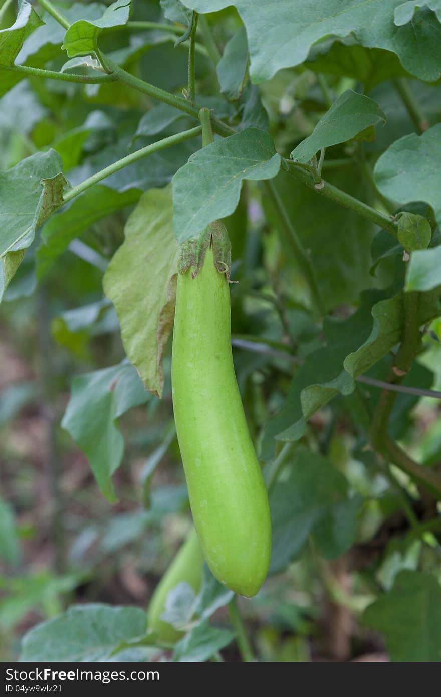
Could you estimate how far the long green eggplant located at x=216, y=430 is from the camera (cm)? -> 57.1 centimeters
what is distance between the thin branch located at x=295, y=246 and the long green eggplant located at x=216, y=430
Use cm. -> 25.2 centimeters
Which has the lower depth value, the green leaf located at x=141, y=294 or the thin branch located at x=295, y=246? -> the green leaf
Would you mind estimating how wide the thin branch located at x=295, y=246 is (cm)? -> 0.7 centimeters
